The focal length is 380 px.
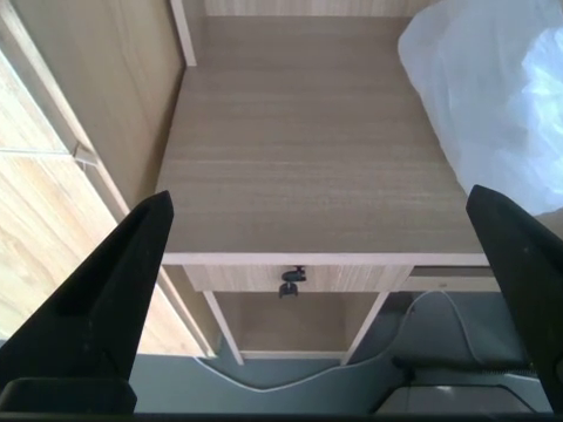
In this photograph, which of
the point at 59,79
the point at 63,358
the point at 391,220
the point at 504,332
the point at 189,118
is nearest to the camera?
the point at 63,358

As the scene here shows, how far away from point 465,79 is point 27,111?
0.424 m

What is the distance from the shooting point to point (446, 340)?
1.056 metres

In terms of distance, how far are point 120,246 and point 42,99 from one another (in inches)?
10.86

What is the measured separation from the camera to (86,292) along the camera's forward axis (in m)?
0.085

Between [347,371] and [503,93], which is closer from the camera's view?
[503,93]

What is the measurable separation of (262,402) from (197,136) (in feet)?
2.456

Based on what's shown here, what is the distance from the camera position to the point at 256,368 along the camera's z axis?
101.6cm

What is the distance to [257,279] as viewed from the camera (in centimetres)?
49.6

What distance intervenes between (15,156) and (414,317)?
1.028 meters

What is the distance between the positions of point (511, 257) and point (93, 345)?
105 mm

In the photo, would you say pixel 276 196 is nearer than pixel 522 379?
Yes

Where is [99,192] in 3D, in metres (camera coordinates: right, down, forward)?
(-0.190, -0.018, 0.402)

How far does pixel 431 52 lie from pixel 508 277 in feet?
1.552

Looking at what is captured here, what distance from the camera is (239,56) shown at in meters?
0.617

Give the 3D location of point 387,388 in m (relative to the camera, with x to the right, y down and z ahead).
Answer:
(0.275, 0.462, 0.990)

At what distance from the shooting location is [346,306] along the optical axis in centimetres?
94.8

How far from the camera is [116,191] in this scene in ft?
1.392

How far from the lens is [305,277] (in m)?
0.462

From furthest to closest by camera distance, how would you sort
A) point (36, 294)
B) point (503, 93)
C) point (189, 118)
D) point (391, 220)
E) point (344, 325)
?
1. point (344, 325)
2. point (36, 294)
3. point (189, 118)
4. point (391, 220)
5. point (503, 93)

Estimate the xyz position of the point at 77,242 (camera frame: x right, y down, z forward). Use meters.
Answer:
(-0.259, 0.040, 0.490)

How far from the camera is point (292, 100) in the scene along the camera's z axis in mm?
559

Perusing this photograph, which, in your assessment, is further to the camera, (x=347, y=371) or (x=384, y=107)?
(x=347, y=371)
